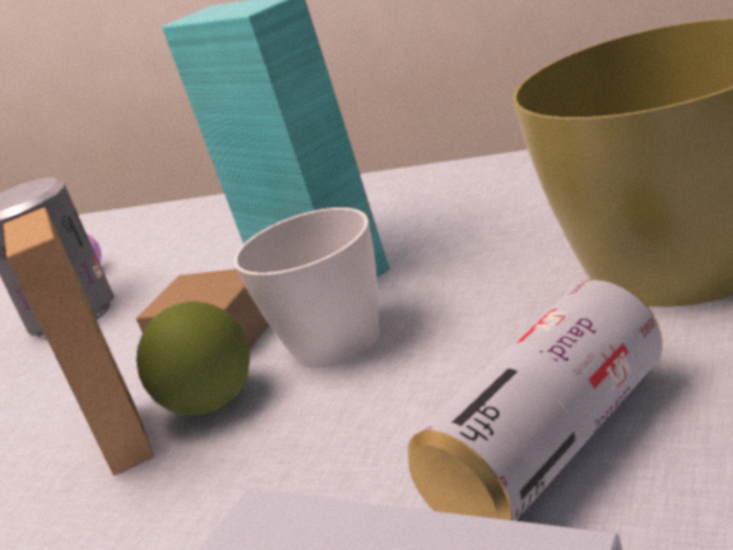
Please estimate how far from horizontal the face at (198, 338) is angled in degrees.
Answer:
around 50 degrees
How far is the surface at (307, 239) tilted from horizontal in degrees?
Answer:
around 82 degrees
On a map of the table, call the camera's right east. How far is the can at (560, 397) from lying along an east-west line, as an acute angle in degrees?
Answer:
around 47 degrees
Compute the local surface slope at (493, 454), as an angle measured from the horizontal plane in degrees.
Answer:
around 49 degrees
